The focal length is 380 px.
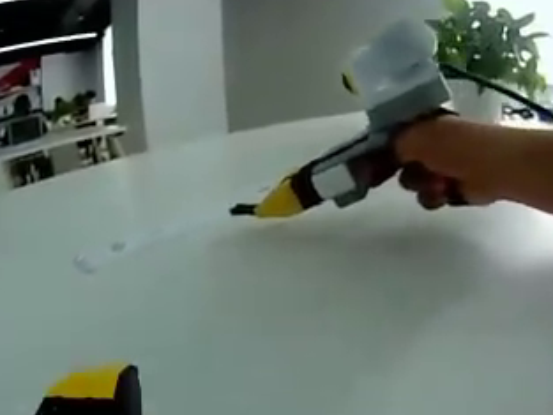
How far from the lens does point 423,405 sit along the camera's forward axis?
141 millimetres

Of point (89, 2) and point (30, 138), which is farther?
point (89, 2)

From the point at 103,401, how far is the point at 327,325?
147 millimetres

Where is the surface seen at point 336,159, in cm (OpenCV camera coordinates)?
(4.5, -3.6, 27.9)

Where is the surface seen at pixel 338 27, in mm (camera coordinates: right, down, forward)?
(427, -1357, 2555)

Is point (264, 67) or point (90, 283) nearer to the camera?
point (90, 283)

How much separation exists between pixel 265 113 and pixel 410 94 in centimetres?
323.3

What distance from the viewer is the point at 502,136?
9.08 inches

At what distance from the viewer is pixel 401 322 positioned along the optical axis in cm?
20.1

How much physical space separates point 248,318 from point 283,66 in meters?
3.10

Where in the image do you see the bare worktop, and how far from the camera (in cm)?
[343,316], 21.5 cm

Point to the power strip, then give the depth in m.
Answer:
(140, 241), 0.355 m

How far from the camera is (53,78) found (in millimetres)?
5111

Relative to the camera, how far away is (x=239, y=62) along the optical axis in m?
3.42

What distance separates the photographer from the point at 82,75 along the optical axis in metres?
5.16

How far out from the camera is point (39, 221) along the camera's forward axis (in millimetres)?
449

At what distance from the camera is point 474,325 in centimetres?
18.4

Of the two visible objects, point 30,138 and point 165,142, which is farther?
point 30,138

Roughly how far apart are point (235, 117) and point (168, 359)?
3642mm

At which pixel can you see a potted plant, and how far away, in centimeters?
[488, 43], 70.6 centimeters
